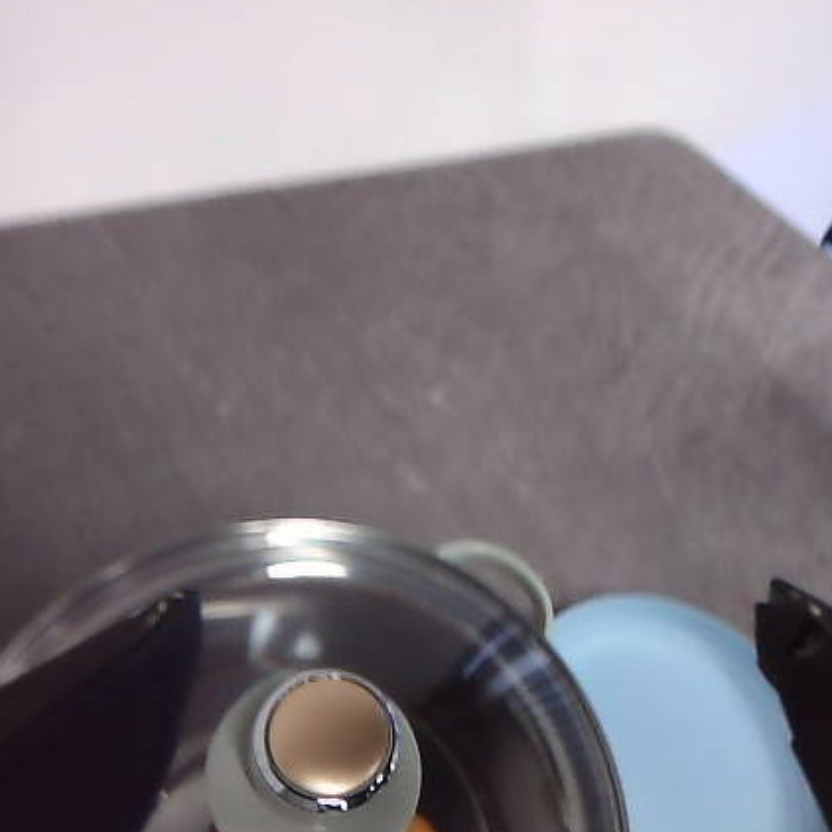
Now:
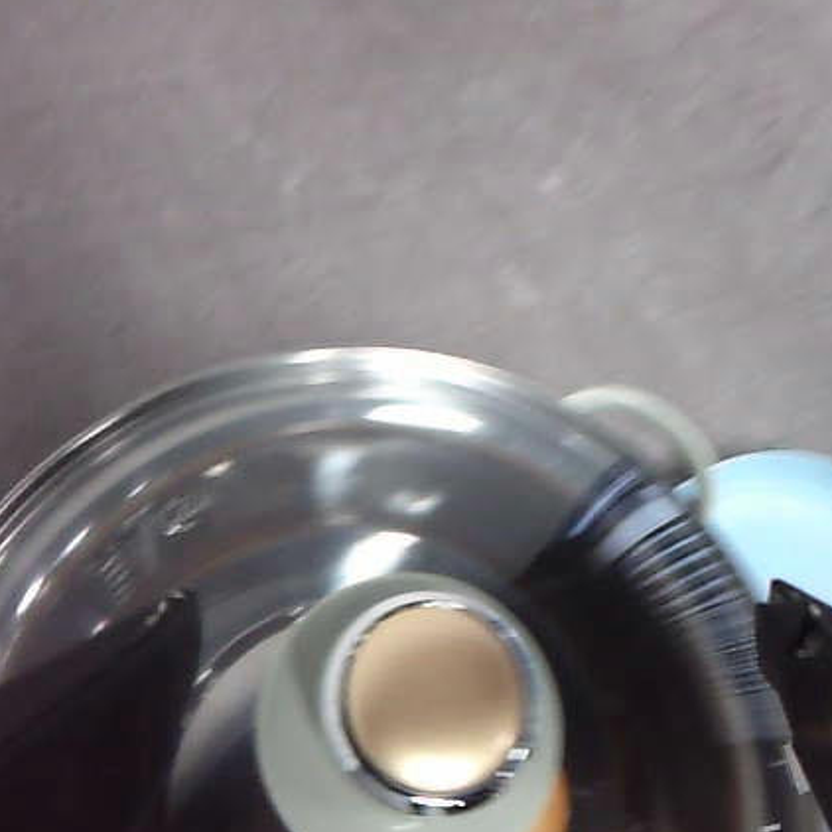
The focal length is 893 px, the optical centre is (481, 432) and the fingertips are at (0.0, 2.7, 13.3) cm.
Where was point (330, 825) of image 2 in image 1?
out of view
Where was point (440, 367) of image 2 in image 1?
[342, 533]
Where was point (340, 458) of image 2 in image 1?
[264, 609]
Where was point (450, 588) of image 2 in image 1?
[342, 671]
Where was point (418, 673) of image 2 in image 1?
[320, 720]
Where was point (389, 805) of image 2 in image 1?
[305, 810]
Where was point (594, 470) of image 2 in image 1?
[461, 600]
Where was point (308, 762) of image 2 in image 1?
[245, 797]
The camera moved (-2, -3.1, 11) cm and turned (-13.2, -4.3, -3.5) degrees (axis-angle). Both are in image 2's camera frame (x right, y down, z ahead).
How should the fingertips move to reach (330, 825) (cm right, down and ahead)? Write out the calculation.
Same point in image 1: out of view, so can't triangulate
Depth: about 19.8 cm
Right of the camera = (x - centre x) * depth / focal length = (330 - 481) * 19.8 / 893 = -3.3 cm
Down from the camera = (y - centre y) * depth / focal length = (825 - 432) * 19.8 / 893 = 8.7 cm
From the fingertips = (right, down, depth) - fingertips = (-3.3, 8.7, 19.8) - (0.0, 2.7, 13.3) = (-3.3, 6.0, 6.5) cm
Between the fingers? no
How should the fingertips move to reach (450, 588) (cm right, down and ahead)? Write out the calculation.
Same point in image 1: (342, 671)
Lens distortion: small
Corrected for the turn = (342, 671) rotated by (13.2, 4.3, 3.5) degrees = (406, 452)
Shift in y = 452 - 588 = -136 px
Pixels from centre = 452 - 432 = 20 px
Depth = (focal length * move down - pixels from centre * move ahead) / shift = (893 * (-3.1) - 20 * 11) / (-136) = (-2768.3 - 220) / (-136) = -2988.3 / (-136) = 22.0 cm
Right of the camera = (x - centre x) * depth / focal length = (450 - 481) * 22.0 / 893 = -0.8 cm
Down from the camera = (y - centre y) * depth / focal length = (588 - 432) * 22.0 / 893 = 3.8 cm
From the fingertips = (right, down, depth) - fingertips = (-0.8, 3.8, 22.0) - (0.0, 2.7, 13.3) = (-0.8, 1.1, 8.7) cm
Between the fingers? no
